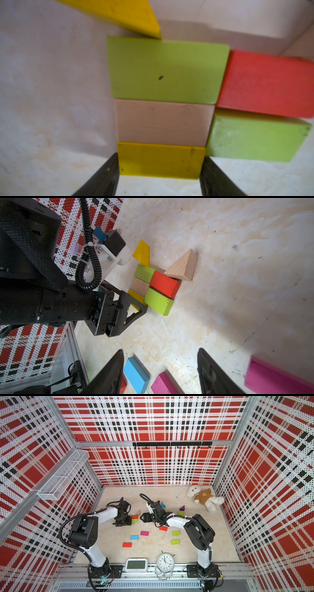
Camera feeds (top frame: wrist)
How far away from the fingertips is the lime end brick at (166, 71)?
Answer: It measures 74 millimetres.
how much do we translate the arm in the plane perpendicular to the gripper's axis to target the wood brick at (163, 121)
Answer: Jog 3 millimetres right and 44 millimetres up.
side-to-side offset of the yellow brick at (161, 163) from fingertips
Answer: Something like 2 millimetres right.
